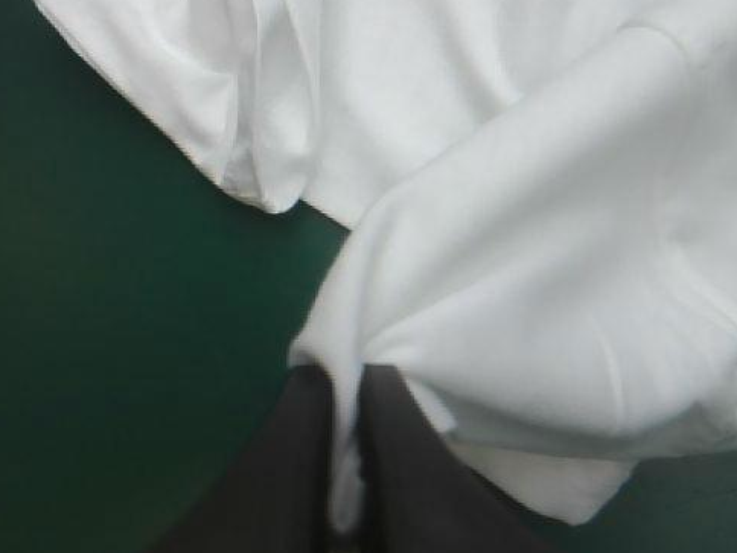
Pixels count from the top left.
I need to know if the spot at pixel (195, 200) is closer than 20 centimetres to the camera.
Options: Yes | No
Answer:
No
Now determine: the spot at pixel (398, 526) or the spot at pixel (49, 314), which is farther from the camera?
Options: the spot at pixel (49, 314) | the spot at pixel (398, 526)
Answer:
the spot at pixel (49, 314)
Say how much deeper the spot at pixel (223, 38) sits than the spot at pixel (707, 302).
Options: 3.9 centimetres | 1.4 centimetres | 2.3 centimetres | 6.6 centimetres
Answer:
3.9 centimetres
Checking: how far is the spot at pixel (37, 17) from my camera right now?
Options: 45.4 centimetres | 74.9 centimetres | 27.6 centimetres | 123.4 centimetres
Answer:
27.6 centimetres
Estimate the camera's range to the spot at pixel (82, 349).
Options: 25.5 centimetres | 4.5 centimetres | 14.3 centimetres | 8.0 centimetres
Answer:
25.5 centimetres
